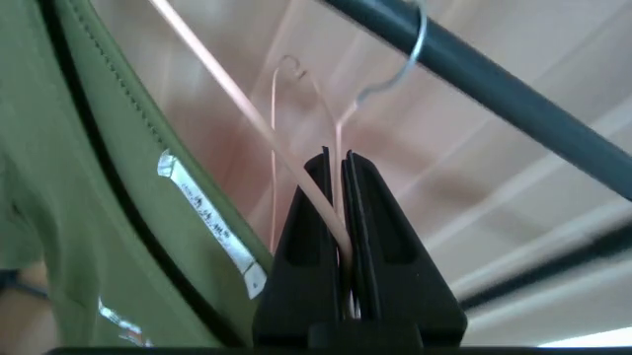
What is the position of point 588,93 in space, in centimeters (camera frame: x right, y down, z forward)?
(36.8, -11.5, 42.7)

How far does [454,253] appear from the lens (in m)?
0.802

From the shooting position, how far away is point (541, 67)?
1.311ft

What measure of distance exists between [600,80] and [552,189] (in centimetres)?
23.7

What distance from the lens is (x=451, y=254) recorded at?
0.807 metres

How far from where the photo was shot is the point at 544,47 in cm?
38.3

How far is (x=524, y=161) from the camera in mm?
536

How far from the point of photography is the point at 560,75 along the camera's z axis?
0.405m

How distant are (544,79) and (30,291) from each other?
3.879 feet

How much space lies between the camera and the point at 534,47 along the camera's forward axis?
385mm

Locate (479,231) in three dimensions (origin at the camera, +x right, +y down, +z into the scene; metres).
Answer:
(0.367, 0.119, 0.711)

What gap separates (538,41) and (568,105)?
123mm

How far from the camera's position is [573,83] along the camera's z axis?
415mm

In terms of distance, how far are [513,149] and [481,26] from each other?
0.231 meters

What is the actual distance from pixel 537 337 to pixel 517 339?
0.058 metres

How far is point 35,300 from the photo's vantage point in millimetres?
805

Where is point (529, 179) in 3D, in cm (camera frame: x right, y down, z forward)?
(38.5, 0.3, 56.9)
